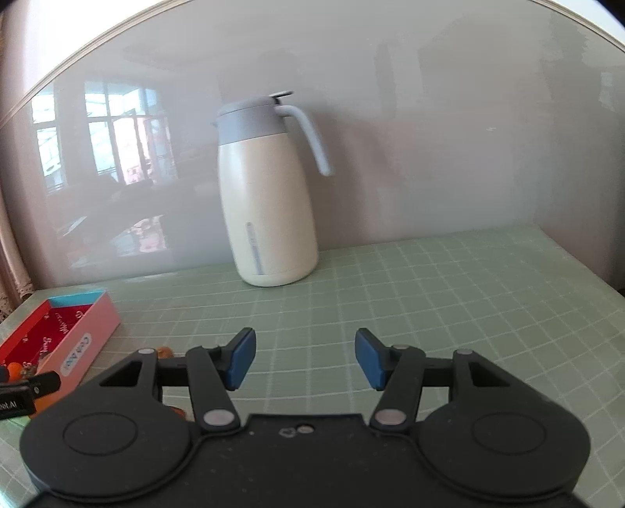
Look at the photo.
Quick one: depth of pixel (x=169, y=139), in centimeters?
Around 46.0 centimeters.
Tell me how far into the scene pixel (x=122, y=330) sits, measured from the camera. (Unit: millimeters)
367 millimeters.
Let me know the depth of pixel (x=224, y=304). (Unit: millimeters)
About 398 millimeters from the camera.
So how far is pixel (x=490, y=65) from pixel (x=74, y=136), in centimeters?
That's roughly 87.0 centimeters.
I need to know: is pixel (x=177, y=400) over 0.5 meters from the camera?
no
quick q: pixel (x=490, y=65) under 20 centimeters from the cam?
no
